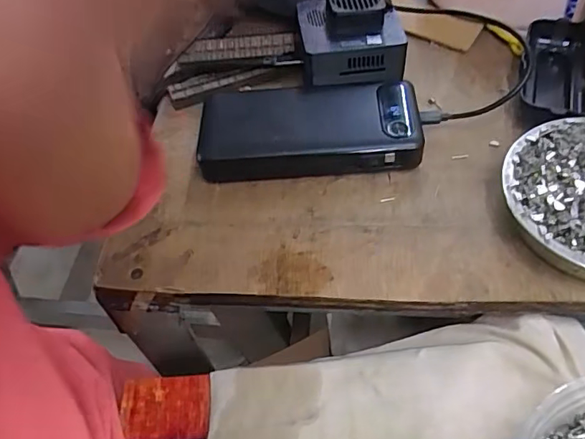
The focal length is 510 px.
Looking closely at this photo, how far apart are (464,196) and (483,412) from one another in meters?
0.14

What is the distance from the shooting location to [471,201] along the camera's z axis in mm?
330

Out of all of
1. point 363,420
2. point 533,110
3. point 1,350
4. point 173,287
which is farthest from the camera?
point 533,110

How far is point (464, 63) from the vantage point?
413 mm

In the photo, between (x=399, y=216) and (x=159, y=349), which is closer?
(x=399, y=216)

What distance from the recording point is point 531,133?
0.33 metres

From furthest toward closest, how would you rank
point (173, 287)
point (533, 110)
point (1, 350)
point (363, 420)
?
point (533, 110), point (173, 287), point (363, 420), point (1, 350)

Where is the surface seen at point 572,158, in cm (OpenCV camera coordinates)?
(17.3, -3.7, 30.5)

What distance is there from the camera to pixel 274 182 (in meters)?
0.36

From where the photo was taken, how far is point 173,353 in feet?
1.24

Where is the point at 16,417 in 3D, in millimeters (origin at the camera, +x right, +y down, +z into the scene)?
(-116, 84, 217)

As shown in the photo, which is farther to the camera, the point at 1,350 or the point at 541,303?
the point at 541,303

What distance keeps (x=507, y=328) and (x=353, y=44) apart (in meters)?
0.22

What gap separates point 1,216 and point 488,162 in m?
0.29

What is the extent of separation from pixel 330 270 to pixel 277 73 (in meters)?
0.17

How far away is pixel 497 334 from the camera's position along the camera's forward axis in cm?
30.6

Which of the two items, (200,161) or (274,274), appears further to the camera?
(200,161)

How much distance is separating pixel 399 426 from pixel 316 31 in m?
0.28

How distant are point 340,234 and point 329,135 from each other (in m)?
0.07

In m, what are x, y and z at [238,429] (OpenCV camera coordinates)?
(-0.030, 0.119, 0.283)

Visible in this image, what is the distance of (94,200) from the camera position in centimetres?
21.4

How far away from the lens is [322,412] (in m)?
0.28

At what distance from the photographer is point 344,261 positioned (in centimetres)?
31.2
